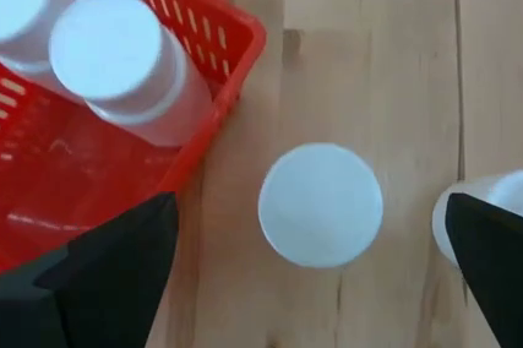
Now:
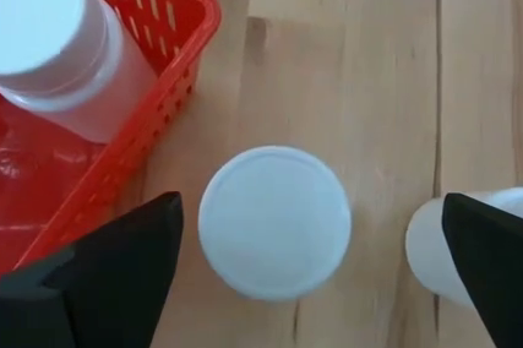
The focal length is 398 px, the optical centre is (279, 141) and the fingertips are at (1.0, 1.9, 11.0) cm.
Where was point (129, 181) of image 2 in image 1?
[190, 179]
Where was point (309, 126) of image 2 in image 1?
[343, 123]
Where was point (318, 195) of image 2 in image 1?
[355, 184]
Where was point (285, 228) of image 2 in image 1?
[329, 211]
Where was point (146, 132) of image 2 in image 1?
[207, 138]
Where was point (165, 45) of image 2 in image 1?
[216, 61]
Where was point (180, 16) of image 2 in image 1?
[230, 37]
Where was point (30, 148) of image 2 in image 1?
[106, 154]
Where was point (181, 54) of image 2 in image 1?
[234, 71]
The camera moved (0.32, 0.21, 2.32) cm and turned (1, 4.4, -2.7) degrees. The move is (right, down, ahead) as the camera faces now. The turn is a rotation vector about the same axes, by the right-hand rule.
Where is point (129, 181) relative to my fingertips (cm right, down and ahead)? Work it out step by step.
Match in image 1: (190, 179)
Lens distortion: small
Without the rotation = (190, 179) rotated by (-1, -4.4, 2.7) degrees = (155, 182)
Parallax in x = 155 − 129 = 26 px
Pixels from centre = 155 − 279 = -124 px
Depth = (focal length × move right − pixels from centre × move ahead) / parallax = (398 × 0.32 − (-124) × 2.32) / 26 = (127.36 − (-287.68)) / 26 = 415.04 / 26 = 16.0 cm
Right of the camera = (x − centre x) × depth / focal length = (129 − 279) × 16.0 / 398 = -6.0 cm
Down from the camera = (y − centre y) × depth / focal length = (181 − 141) × 16.0 / 398 = 1.6 cm
From the fingertips = (right, down, depth) − fingertips = (-6.0, 1.6, 16.0) − (1.0, 1.9, 11.0) = (-7.0, -0.3, 5.0) cm
Is that point where the fingertips would close? no
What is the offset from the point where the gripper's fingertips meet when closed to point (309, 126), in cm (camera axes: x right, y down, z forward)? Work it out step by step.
Match in image 1: (343, 123)
Lens distortion: small
Without the rotation = (343, 123) rotated by (-1, -4.4, 2.7) degrees = (313, 132)
Parallax in y = 132 − 126 = 6 px, too small to triangulate
Depth ≈ 16.8 cm
Right of the camera = (x − centre x) × depth / focal length = (309 − 279) × 16.8 / 398 = 1.3 cm
Down from the camera = (y − centre y) × depth / focal length = (126 − 141) × 16.8 / 398 = -0.6 cm
From the fingertips = (right, down, depth) − fingertips = (1.3, -0.6, 16.8) − (1.0, 1.9, 11.0) = (0.3, -2.5, 5.8) cm
Is that point where the fingertips would close? no
